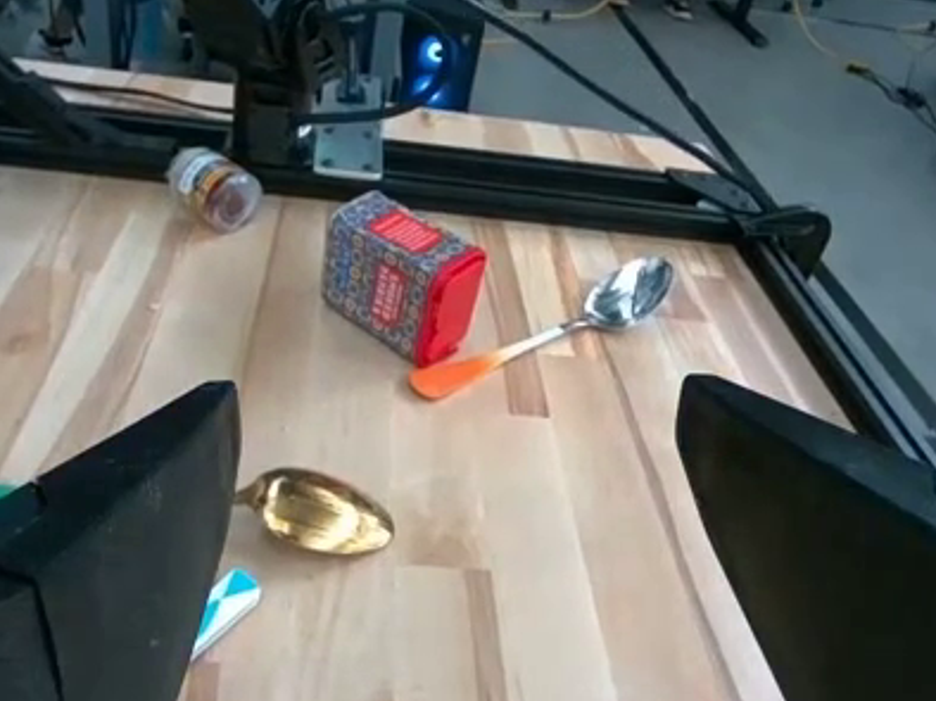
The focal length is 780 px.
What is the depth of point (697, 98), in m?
3.446
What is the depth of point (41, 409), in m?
0.376
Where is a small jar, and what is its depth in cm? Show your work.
Position in the image: (214, 188)
Edge pixels: (174, 162), (253, 215)
Size in the image = √((253 − 174)² + (215 − 162)²) = 95 px
True size ≈ 6.2 cm
Distance = focal length × true size ÷ size in the image = 780 × 6.2 ÷ 95 = 50.9 cm
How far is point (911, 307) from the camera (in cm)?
226.7
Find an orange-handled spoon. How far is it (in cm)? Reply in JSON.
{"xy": [623, 302], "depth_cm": 48.2}
